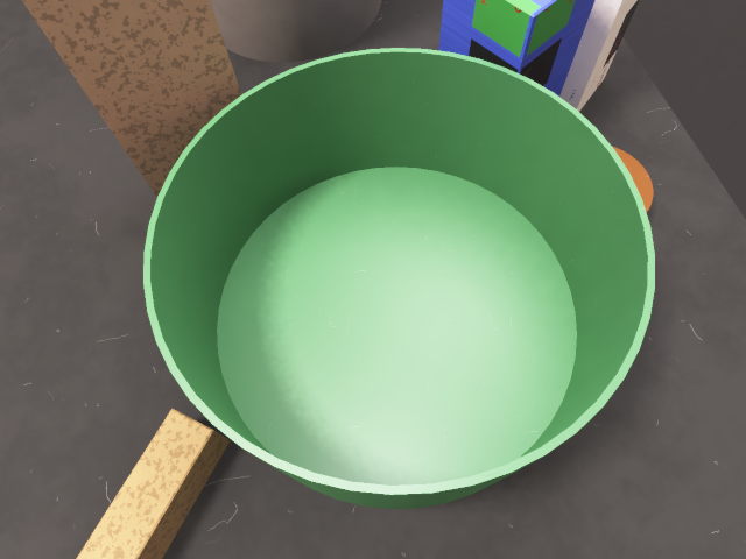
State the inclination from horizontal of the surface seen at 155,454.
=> approximately 0 deg
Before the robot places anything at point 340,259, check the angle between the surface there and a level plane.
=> approximately 0 deg
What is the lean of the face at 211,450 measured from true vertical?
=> approximately 0 deg
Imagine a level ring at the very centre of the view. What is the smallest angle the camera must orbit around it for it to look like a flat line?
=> approximately 64 deg
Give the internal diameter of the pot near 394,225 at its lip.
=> approximately 20.1 centimeters
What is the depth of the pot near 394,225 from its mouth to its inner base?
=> approximately 9.0 centimeters
